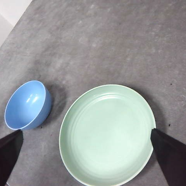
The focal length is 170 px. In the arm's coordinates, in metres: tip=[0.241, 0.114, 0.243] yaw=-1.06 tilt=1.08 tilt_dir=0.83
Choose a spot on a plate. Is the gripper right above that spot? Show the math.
Plate: at (107, 133)
Where the gripper would land: (158, 181)
Offset right in the image ≈ -0.075 m
Offset up in the image ≈ 0.090 m
Image right, in the arm's axes = (cos(yaw), sin(yaw)) = (cos(-1.06), sin(-1.06)) = (0.489, -0.872)
Image up, in the arm's axes = (-sin(yaw), cos(yaw)) = (0.872, 0.489)
Move = offset right × image right + offset up × image up = -0.075 × (0.489, -0.872) + 0.090 × (0.872, 0.489) = (0.042, 0.109) m
Target = tip + move = (0.241, 0.114) + (0.042, 0.109) = (0.283, 0.223) m
Distance to move = √(0.042² + 0.109²) = 0.117 m
Lined up (within 0.02 m)? 0.117 ≥ 0.02, so no
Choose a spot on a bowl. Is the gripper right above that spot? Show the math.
Bowl: at (27, 105)
Where the gripper would land: (158, 181)
Offset right in the image ≈ -0.308 m
Offset up in the image ≈ 0.214 m
Image right, in the arm's axes = (cos(yaw), sin(yaw)) = (cos(-1.06), sin(-1.06)) = (0.489, -0.872)
Image up, in the arm's axes = (-sin(yaw), cos(yaw)) = (0.872, 0.489)
Move = offset right × image right + offset up × image up = -0.308 × (0.489, -0.872) + 0.214 × (0.872, 0.489) = (0.036, 0.373) m
Target = tip + move = (0.241, 0.114) + (0.036, 0.373) = (0.277, 0.487) m
Distance to move = √(0.036² + 0.373²) = 0.375 m
Lined up (within 0.02 m)? 0.375 ≥ 0.02, so no
